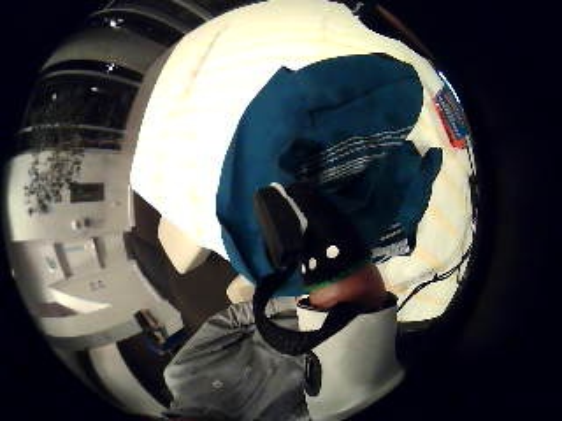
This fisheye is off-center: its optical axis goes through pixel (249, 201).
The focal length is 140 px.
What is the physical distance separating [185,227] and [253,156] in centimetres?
25.3

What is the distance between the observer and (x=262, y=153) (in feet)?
0.602

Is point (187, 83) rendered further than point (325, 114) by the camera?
Yes

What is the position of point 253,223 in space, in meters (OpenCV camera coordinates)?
(0.006, 0.030, 0.181)

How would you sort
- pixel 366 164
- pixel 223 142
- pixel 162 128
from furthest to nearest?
pixel 162 128 > pixel 223 142 > pixel 366 164

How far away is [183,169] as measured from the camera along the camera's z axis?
0.309 meters

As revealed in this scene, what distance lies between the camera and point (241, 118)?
0.612ft

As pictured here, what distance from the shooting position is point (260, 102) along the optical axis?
0.173 metres

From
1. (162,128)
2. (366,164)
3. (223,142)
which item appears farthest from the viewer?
(162,128)

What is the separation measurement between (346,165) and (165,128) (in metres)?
0.478

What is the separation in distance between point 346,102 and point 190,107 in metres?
0.348

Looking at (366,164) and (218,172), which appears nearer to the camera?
(366,164)

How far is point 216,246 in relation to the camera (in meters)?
0.274

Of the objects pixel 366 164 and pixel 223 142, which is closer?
pixel 366 164

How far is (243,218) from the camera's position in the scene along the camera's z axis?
0.183m

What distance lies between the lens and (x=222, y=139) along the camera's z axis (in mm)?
246

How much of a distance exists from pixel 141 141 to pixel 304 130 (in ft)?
2.214

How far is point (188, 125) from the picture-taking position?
0.296 meters

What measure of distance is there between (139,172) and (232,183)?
0.555 metres

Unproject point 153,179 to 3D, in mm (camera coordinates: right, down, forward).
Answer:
(-328, -74, 403)

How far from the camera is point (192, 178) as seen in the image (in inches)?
11.56

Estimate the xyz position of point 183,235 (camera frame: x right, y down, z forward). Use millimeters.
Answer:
(-444, 234, 847)

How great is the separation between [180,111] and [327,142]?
39.1 centimetres
